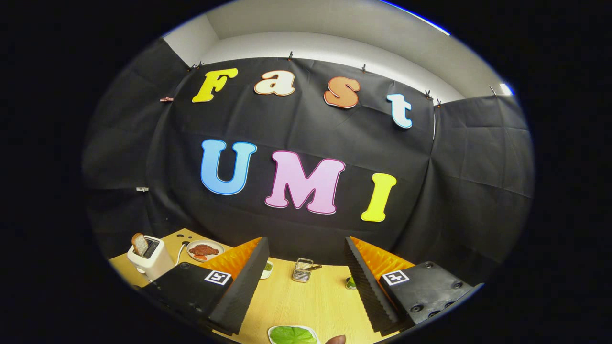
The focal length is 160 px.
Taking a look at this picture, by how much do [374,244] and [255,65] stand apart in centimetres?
145.4

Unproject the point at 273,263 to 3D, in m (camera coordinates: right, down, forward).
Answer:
(-0.179, 0.473, 0.643)

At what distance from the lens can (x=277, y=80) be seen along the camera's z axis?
728mm

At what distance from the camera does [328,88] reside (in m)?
0.766

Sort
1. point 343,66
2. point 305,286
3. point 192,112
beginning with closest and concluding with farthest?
1. point 305,286
2. point 192,112
3. point 343,66

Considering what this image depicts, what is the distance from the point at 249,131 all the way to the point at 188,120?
45.9cm

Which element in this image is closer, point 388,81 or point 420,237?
point 420,237

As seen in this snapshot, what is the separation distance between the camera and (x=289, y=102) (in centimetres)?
72.8

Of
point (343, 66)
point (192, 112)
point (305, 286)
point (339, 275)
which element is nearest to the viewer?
point (305, 286)

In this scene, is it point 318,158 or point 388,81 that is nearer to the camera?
point 318,158

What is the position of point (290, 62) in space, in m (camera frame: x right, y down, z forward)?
(-0.126, -0.848, 0.727)

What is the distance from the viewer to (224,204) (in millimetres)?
719

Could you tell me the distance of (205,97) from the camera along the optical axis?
677 millimetres

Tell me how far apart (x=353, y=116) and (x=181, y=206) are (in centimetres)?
118.3

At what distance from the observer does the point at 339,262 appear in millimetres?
743

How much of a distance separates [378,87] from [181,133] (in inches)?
50.91

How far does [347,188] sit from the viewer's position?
2.443ft

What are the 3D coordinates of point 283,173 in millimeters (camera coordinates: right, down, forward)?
(-123, -27, 723)

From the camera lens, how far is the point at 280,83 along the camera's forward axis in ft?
2.396

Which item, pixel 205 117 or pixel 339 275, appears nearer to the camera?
pixel 339 275

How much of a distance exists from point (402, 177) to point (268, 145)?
2.405 feet

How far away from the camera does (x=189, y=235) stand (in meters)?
0.662

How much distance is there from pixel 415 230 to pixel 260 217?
0.893 m
